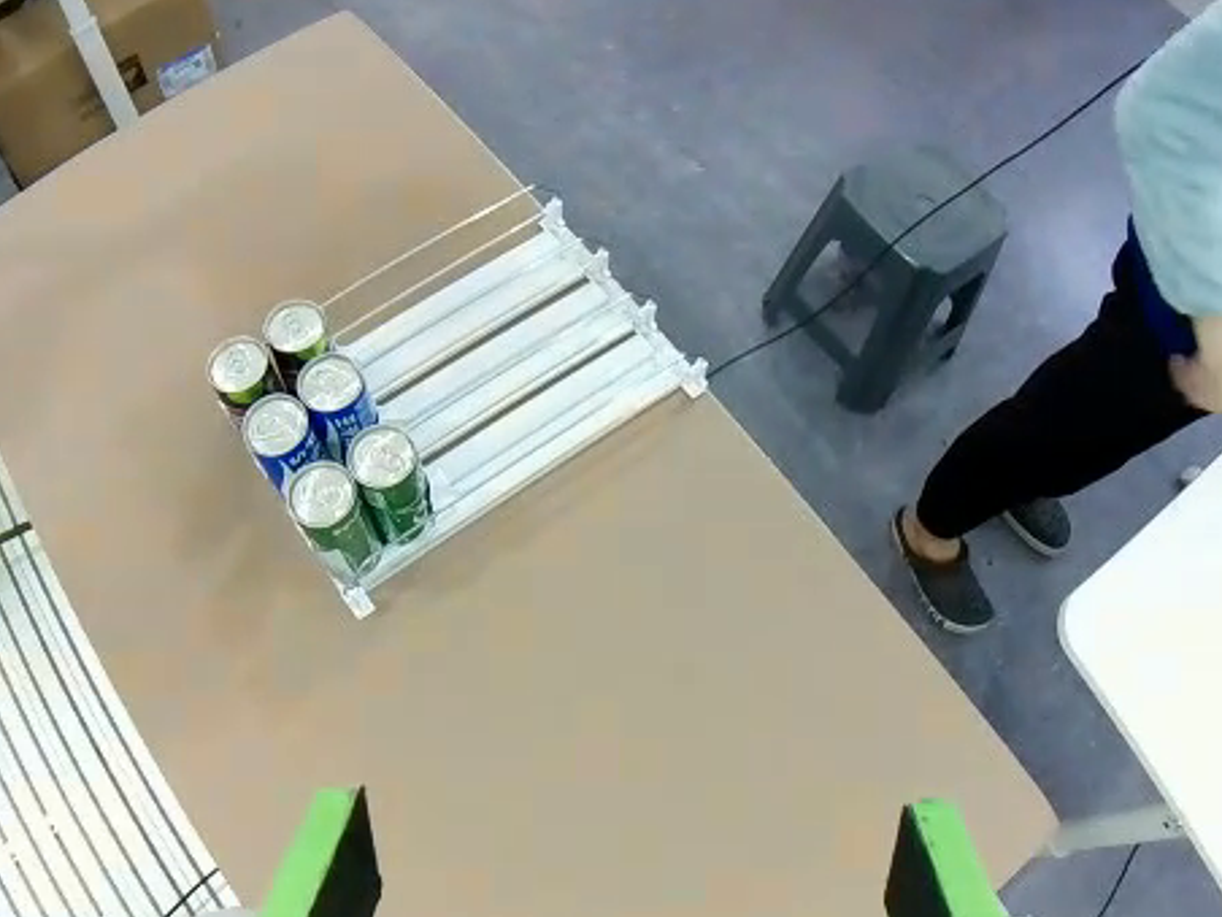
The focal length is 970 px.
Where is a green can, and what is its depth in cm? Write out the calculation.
Position in the image: (382, 461)
Endpoints: (365, 497), (423, 468)
Apparent size = √((423 - 365)² + (497 - 468)²) = 65 px
Physical size ≈ 4.8 cm
Distance = focal length · physical size / apparent size = 970 · 4.8 / 65 = 71.6 cm
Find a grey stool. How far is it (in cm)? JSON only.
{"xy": [947, 258], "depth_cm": 155.2}
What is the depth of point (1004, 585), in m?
1.82
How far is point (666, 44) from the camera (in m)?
2.21
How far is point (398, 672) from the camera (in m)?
0.79
